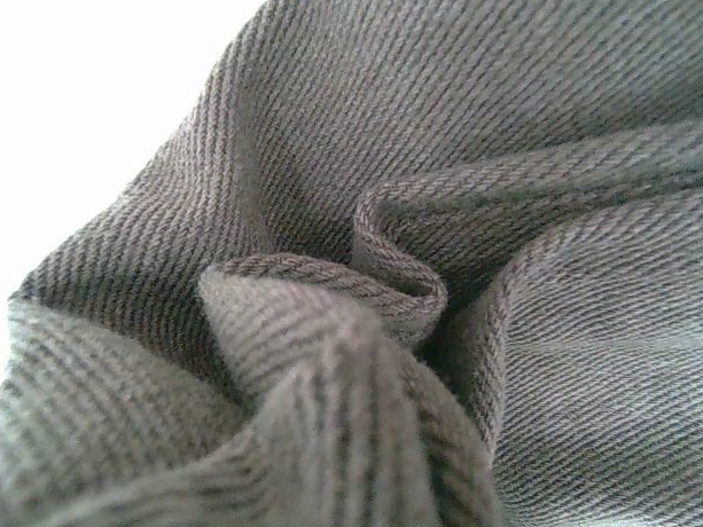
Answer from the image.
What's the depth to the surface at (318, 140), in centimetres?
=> That's 8.8 centimetres.
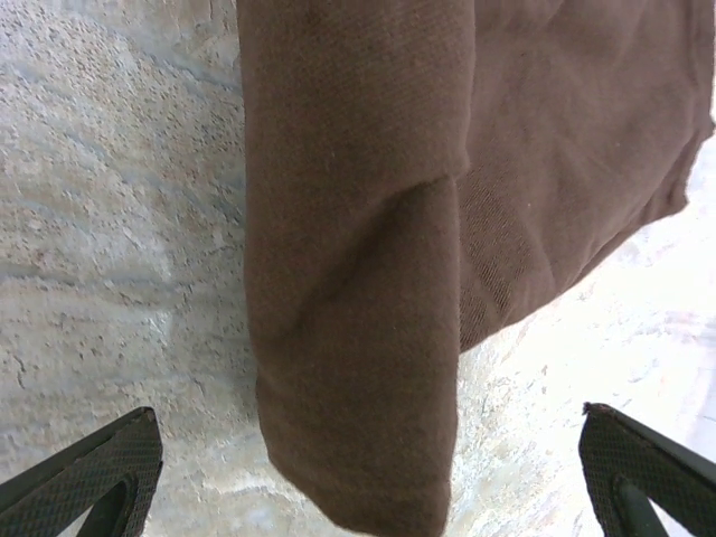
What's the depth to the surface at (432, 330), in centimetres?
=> That's 10.0 centimetres.
